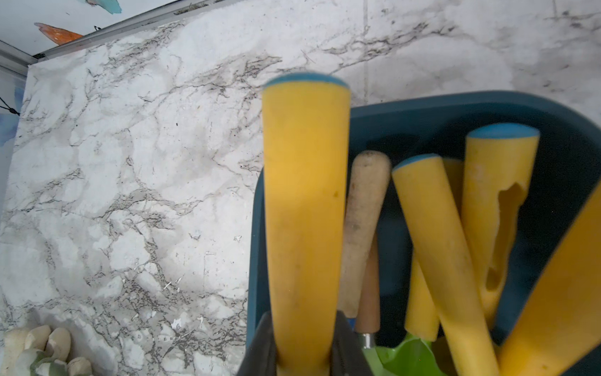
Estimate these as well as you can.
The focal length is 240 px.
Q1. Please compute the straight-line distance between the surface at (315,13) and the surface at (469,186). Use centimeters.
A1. 19.5

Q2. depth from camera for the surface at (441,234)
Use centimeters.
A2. 11.8

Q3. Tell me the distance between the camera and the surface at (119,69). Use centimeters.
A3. 30.0

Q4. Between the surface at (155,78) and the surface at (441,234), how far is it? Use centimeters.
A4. 32.1

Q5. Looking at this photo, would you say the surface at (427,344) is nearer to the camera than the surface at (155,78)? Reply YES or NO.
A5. YES

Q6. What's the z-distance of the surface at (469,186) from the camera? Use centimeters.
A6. 12.0

